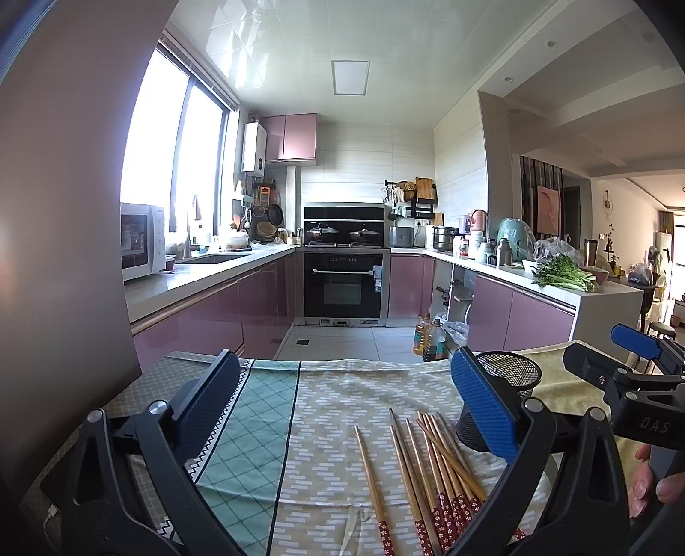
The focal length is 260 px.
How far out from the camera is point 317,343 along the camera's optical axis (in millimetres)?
2189

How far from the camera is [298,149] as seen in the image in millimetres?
2533

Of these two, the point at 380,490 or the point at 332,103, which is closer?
the point at 380,490

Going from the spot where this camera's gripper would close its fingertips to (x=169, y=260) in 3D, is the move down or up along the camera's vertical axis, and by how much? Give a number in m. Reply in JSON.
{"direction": "up", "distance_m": 0.100}

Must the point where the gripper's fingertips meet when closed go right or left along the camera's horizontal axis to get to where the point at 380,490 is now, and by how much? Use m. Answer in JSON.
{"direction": "right", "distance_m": 0.035}

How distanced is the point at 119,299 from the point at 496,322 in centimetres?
142.7

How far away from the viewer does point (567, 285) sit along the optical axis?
696mm

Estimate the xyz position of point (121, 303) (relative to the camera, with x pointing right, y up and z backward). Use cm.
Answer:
(-37.8, -4.7, -32.5)

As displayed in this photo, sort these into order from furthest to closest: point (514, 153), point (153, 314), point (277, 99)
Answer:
1. point (514, 153)
2. point (277, 99)
3. point (153, 314)

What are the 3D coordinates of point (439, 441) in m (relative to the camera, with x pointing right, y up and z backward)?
(0.109, -0.191, -0.247)

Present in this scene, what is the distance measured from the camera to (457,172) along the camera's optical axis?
2227 mm

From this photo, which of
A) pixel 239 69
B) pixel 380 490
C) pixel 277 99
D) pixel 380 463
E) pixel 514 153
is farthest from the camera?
pixel 514 153

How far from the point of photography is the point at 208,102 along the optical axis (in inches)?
65.69

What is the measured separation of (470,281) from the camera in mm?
1582

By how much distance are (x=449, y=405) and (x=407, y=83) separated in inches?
92.84

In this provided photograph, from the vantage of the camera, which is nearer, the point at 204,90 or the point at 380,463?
the point at 380,463

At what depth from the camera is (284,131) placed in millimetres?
2490

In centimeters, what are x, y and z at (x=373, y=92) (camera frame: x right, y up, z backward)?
(26.4, 167.9, -197.2)

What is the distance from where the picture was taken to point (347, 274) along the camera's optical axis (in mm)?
2493

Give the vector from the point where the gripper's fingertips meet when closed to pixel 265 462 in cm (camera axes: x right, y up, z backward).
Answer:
(-8.3, -16.0, -8.6)

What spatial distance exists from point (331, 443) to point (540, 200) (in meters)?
3.930

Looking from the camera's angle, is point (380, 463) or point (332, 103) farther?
point (332, 103)

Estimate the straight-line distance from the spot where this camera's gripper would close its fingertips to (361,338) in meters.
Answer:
2.251

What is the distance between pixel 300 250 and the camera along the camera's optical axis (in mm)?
2446

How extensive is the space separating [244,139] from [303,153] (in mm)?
654

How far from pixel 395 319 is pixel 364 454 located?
2.397 metres

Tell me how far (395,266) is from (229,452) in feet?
7.730
